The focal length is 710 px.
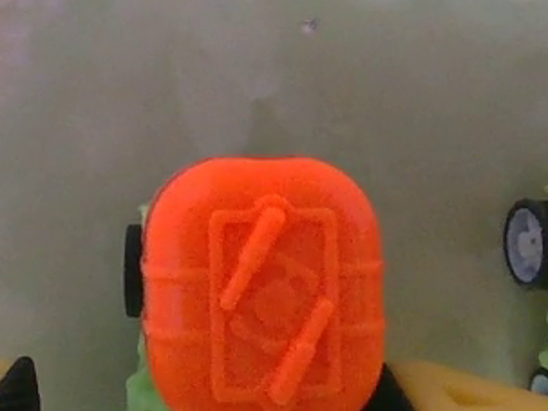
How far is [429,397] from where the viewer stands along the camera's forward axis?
8.3 cm

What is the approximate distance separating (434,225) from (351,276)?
0.139 ft

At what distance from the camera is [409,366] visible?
9.2 cm

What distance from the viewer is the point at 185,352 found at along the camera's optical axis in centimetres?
7.2

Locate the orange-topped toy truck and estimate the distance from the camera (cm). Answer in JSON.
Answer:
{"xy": [250, 319], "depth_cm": 7.2}

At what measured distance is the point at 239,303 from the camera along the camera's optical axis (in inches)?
2.81

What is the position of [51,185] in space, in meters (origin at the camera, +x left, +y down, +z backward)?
(0.033, -0.003, -0.104)

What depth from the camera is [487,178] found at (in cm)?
11.4

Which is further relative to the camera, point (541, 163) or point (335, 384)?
point (541, 163)

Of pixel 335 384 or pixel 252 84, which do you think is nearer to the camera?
pixel 335 384

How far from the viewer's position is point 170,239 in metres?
0.072

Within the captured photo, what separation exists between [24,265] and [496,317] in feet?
0.235

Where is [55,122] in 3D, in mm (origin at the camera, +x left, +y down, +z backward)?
(33, -13, -104)

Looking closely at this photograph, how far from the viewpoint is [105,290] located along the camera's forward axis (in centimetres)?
10.6

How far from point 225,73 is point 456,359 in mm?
55

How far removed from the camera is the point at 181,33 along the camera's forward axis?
10.7cm

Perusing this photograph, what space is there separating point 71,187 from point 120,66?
0.020 m
